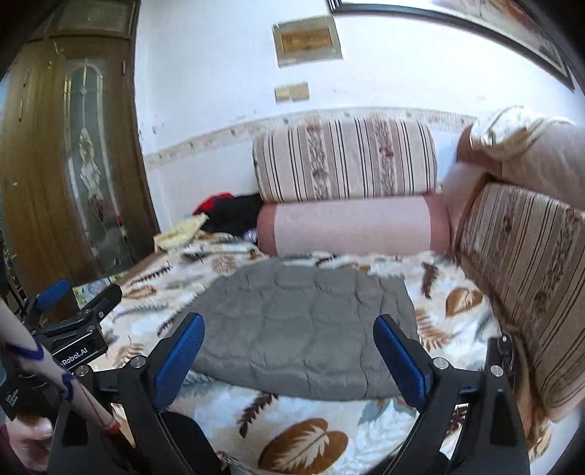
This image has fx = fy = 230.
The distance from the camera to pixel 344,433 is 10.8 in.
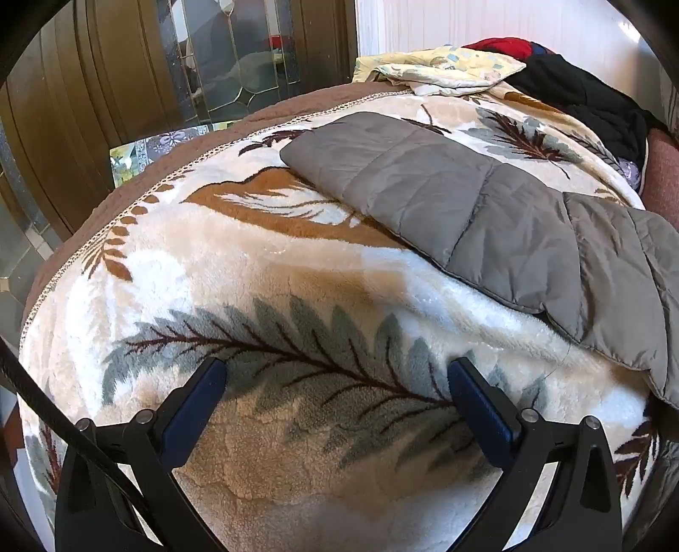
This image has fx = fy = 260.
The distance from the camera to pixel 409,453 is 3.1 in.
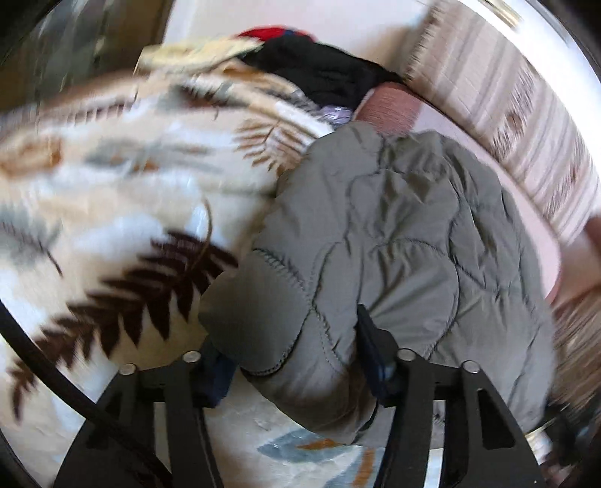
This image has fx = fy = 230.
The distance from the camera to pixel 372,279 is 4.8 in.
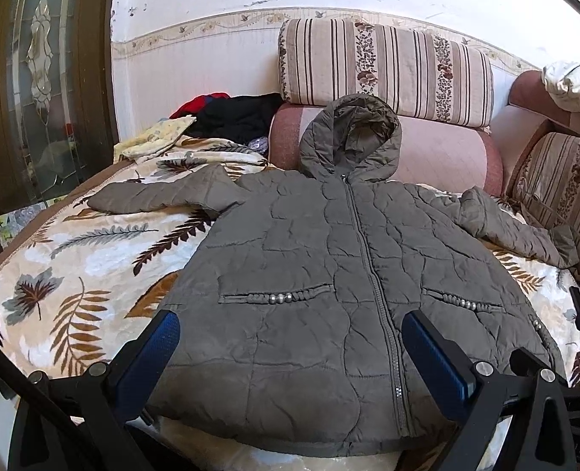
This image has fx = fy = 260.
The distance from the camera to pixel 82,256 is 14.1 in.
